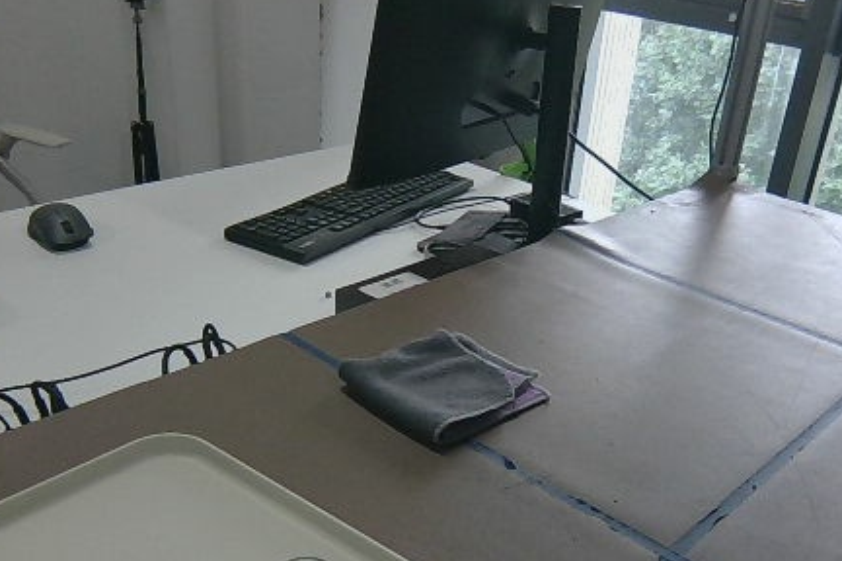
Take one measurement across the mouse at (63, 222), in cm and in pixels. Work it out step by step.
True size ≈ 6.9 cm
Edge pixels: (41, 245), (77, 209)
Size in pixels = sqrt((77 - 41)^2 + (245 - 209)^2) = 51 px
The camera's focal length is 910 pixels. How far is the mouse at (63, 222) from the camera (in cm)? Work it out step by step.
Distance = focal length * true size / size in pixels = 910 * 6.9 / 51 = 123.1 cm
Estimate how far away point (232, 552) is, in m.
0.548
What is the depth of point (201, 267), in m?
1.154
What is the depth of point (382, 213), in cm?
132.9
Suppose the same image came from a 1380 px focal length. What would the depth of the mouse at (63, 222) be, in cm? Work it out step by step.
Distance = focal length * true size / size in pixels = 1380 * 6.9 / 51 = 186.7 cm
